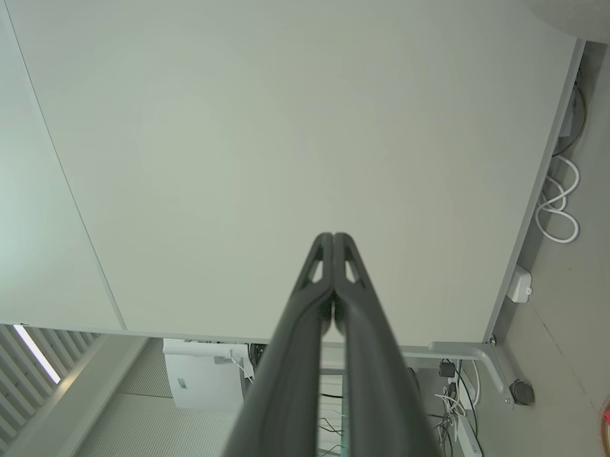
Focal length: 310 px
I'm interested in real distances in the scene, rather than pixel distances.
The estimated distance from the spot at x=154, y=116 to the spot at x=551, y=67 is 32.7 in.
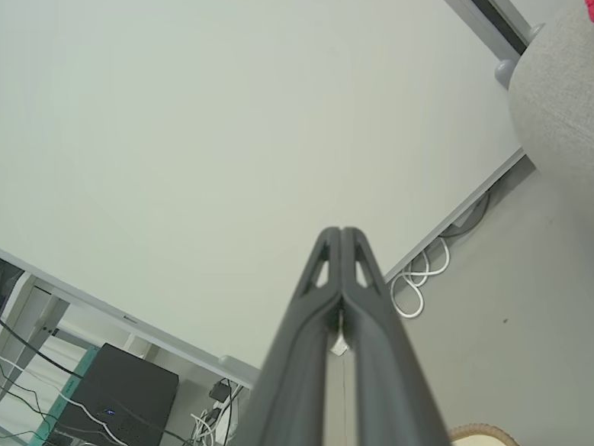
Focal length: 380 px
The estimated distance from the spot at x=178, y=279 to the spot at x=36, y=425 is 45.1 in.
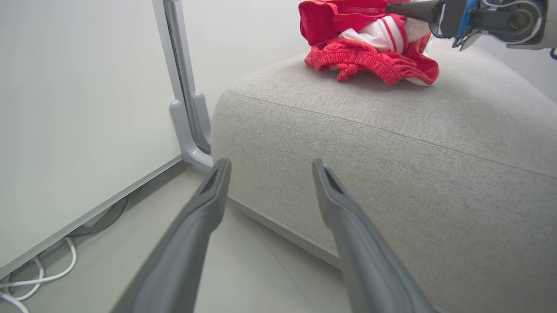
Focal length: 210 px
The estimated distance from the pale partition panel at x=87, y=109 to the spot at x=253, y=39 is 22.0 in.
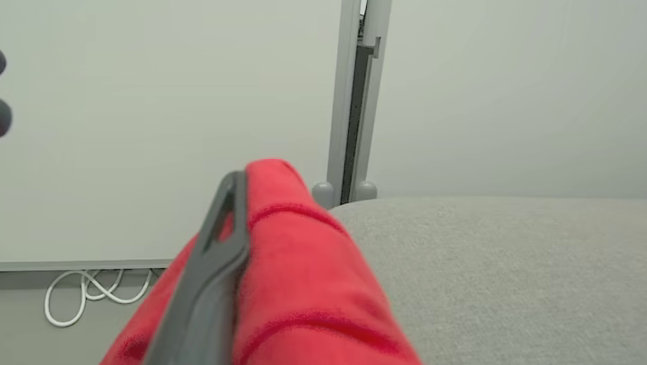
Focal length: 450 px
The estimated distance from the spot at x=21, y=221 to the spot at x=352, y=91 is 24.9 in.
